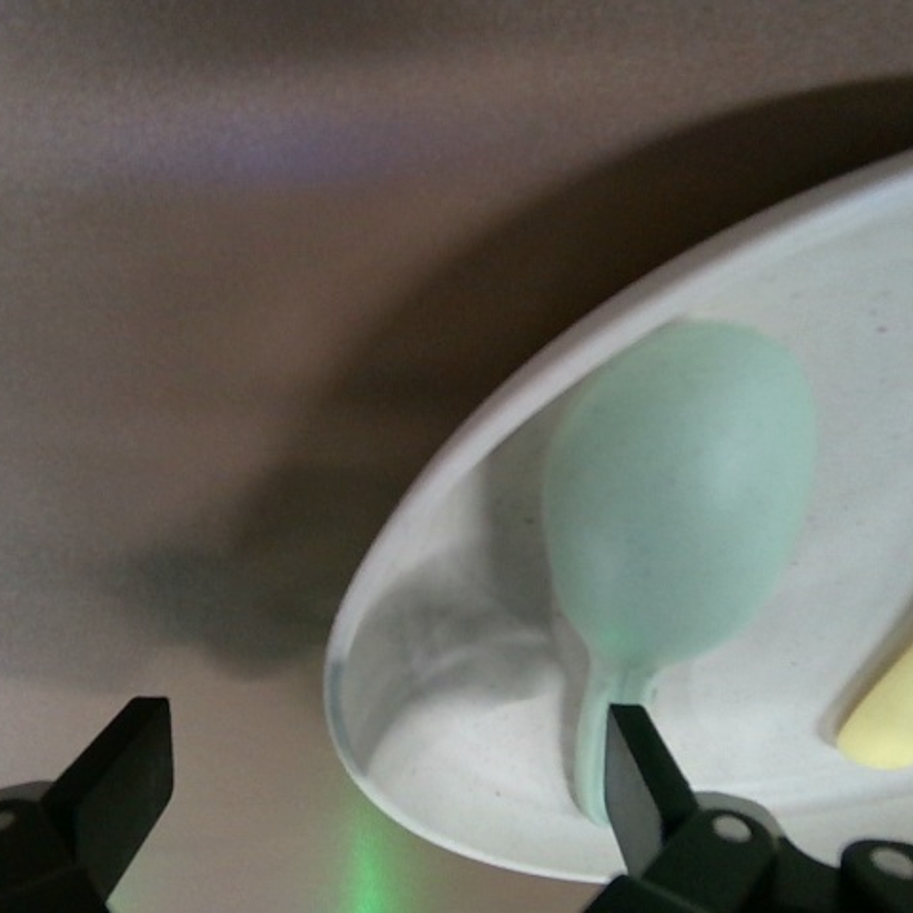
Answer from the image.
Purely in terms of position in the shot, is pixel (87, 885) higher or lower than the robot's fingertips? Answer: lower
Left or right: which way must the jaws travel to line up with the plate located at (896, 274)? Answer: right
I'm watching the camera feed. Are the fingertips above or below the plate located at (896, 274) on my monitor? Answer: below
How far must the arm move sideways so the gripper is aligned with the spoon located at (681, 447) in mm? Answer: right by 48 mm
